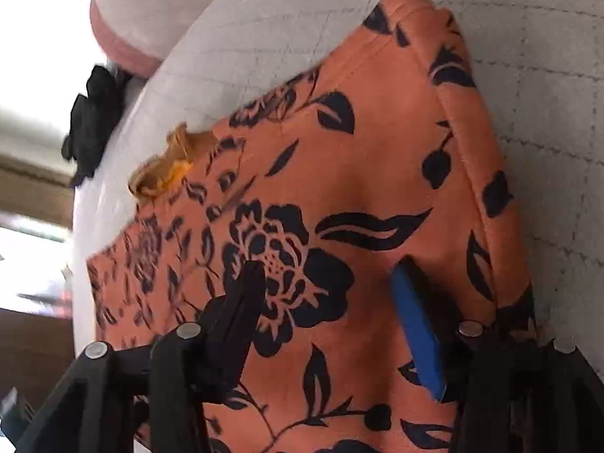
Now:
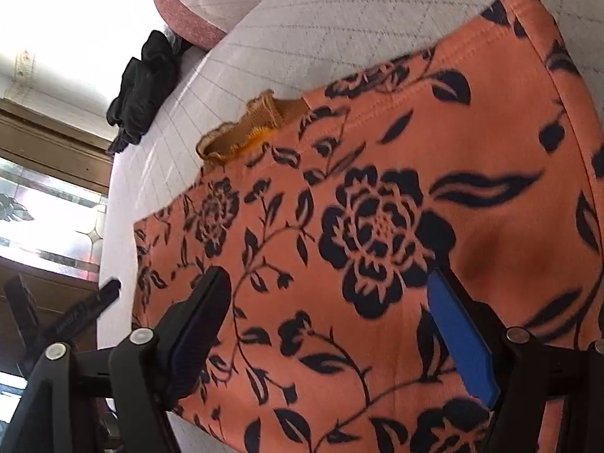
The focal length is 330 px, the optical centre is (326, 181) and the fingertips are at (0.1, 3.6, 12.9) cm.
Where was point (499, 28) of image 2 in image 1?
[382, 38]
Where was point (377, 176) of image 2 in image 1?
[261, 212]
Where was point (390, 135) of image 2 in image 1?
[276, 167]
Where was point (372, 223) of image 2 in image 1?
[263, 260]
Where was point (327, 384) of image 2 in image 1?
[239, 418]
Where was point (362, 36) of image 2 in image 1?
[268, 56]
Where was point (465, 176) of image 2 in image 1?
[354, 215]
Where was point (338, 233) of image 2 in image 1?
[236, 270]
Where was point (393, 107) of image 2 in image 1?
[282, 137]
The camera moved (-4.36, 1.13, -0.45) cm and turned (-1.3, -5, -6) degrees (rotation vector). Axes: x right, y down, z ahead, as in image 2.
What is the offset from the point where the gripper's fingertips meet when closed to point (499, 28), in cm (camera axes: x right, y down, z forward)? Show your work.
In image 1: (382, 38)
Lens distortion: too large to triangulate
Depth by eye ≈ 13.3 cm
Right of the camera ≈ 8.5 cm
Down from the camera ≈ -7.5 cm
Offset = (right, down, depth) − fingertips = (8.5, -7.5, 13.3) − (0.1, 3.6, 12.9) = (8.4, -11.1, 0.4) cm
Would the fingertips close on that exact spot? no
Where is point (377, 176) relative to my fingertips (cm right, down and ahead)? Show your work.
In image 1: (261, 212)
Lens distortion: small
Without the rotation = (261, 212) rotated by (1.3, 5, 6) degrees = (288, 199)
Shift in x = 288 − 377 = -89 px
Pixels from centre = 288 − 326 = -38 px
Depth = (focal length × move right − pixels from centre × move ahead) ÷ shift = (330 × (-4.36) − (-38) × (-0.45)) ÷ (-89) = (-1438.8 − 17.1) ÷ (-89) = -1455.9 ÷ (-89) = 16.4 cm
Right of the camera = (x − centre x) × depth ÷ focal length = (377 − 326) × 16.4 ÷ 330 = 2.5 cm
Down from the camera = (y − centre y) × depth ÷ focal length = (176 − 181) × 16.4 ÷ 330 = -0.2 cm
Offset = (right, down, depth) − fingertips = (2.5, -0.2, 16.4) − (0.1, 3.6, 12.9) = (2.4, -3.8, 3.5) cm
Would the fingertips close on that exact spot? no
